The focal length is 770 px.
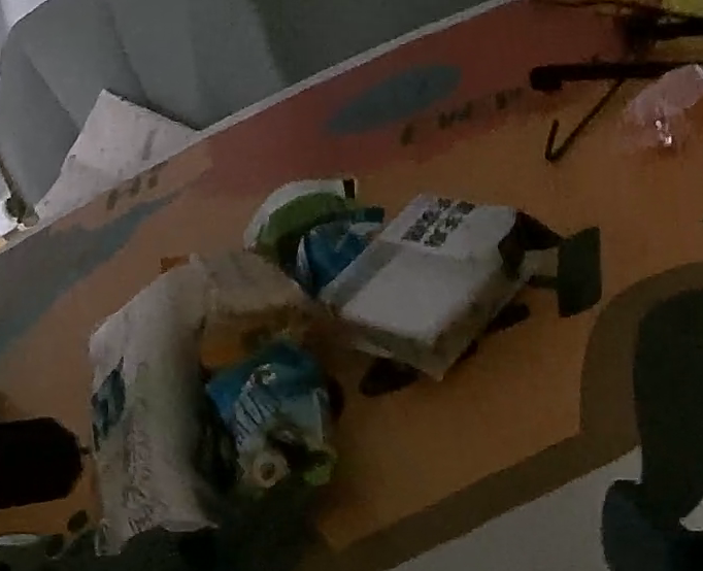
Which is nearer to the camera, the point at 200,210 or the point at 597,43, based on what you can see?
the point at 597,43

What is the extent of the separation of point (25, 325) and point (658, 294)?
1.250 feet

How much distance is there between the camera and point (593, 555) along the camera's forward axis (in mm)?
177

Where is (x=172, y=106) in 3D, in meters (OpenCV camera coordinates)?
(-0.278, -0.272, 1.142)

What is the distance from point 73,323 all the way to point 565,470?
0.316 metres

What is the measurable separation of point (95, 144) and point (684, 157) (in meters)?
0.978

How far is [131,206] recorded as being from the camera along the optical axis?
1.785ft

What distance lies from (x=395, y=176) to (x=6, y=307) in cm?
29.6

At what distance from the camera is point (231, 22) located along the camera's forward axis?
1.051 metres

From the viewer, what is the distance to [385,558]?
0.205 m

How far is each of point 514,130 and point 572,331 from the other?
6.43 inches

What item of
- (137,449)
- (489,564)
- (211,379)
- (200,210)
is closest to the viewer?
(489,564)

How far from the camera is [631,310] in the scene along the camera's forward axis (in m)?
0.240

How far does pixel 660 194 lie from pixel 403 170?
0.480ft

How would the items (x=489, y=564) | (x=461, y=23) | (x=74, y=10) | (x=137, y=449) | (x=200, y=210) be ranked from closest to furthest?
(x=489, y=564) → (x=137, y=449) → (x=200, y=210) → (x=461, y=23) → (x=74, y=10)

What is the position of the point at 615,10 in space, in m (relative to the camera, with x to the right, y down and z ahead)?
(0.165, -0.178, 0.453)

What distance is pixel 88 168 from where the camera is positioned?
43.58 inches

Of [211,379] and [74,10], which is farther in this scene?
[74,10]

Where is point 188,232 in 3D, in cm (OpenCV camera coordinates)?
(-9.8, -3.2, 45.6)

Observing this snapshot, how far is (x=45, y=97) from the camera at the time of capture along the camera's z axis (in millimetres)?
1125

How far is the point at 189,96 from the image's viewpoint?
1.132 meters

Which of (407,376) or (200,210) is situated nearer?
(407,376)

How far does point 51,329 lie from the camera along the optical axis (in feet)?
1.433
